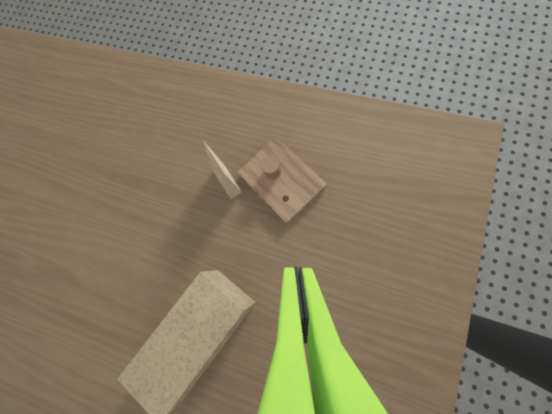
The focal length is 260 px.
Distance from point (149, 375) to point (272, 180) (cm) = 29.1
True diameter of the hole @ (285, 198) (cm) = 1.0
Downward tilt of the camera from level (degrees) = 76
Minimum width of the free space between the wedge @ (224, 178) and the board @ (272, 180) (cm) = 1.1
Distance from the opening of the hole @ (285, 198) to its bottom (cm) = 0.6
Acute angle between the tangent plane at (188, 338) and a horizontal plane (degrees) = 0
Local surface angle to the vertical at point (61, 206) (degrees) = 90
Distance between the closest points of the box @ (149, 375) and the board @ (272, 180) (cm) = 11.6
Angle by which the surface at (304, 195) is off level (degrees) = 0
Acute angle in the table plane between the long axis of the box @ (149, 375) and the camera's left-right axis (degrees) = 53
